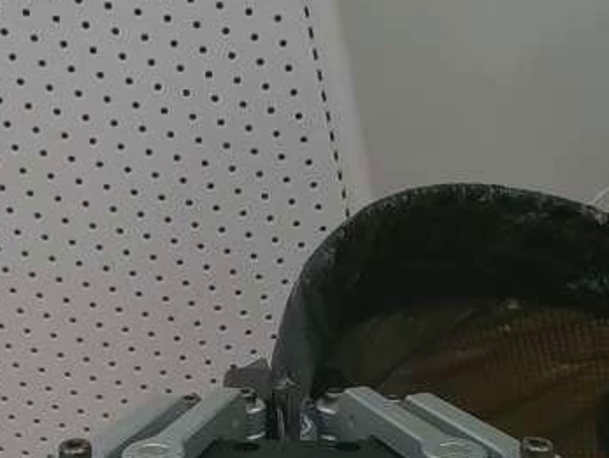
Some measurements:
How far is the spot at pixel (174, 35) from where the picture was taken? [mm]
436 millimeters
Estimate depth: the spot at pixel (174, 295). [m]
0.488 meters
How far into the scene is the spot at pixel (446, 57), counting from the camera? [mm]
1006 millimeters
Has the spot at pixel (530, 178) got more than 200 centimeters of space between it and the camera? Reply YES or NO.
NO
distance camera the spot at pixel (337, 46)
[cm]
47.1 centimeters
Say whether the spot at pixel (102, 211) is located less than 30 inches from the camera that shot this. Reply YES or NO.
YES
